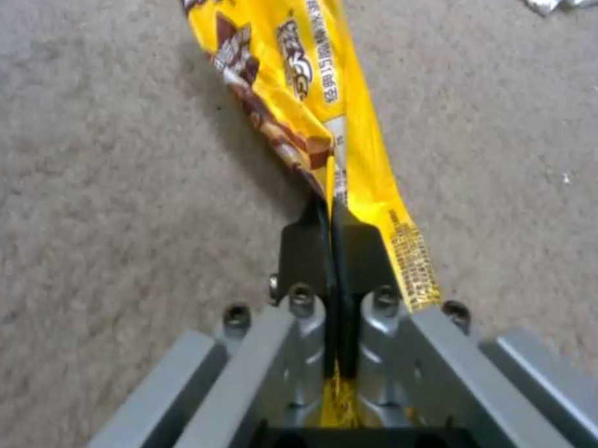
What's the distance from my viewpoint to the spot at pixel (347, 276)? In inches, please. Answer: 4.0in
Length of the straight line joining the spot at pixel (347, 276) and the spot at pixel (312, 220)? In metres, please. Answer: 0.032m
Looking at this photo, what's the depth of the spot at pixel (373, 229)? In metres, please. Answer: 0.117m
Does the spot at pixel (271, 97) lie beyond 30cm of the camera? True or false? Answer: false
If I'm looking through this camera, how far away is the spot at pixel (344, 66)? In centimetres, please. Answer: 13.9cm
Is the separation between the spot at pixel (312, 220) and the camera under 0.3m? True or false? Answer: true
